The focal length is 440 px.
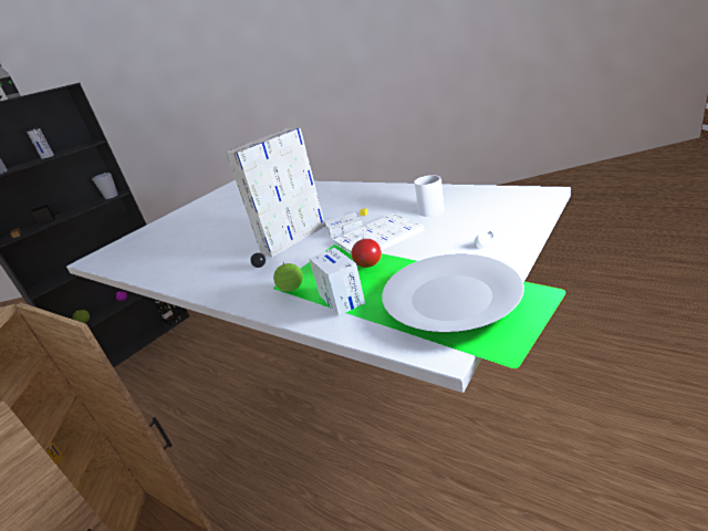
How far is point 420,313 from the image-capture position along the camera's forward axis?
836 mm

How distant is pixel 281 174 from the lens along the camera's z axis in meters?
1.154

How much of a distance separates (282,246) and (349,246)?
200 mm

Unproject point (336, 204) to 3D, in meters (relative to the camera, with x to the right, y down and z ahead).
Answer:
(-0.056, -0.201, 1.445)

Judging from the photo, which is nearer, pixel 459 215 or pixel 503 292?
pixel 503 292

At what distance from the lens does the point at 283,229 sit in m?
1.198

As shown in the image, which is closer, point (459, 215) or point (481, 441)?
point (459, 215)

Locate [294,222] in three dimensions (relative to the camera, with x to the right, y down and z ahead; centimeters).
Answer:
(-16.4, -11.8, 122.0)

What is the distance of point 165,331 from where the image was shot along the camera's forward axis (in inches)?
102.32

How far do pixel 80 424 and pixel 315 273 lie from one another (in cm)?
109.3

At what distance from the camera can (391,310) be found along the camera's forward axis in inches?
32.76

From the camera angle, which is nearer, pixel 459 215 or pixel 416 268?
pixel 416 268

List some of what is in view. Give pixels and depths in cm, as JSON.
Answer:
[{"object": "box", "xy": [337, 280], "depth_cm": 85.8}, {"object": "book", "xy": [381, 231], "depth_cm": 116.2}]

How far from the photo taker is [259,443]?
1.744 m

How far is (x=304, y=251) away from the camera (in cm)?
118.3

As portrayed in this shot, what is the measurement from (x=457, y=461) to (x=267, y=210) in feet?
3.474

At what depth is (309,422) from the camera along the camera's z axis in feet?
5.861

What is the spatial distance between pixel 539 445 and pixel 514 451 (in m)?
0.086
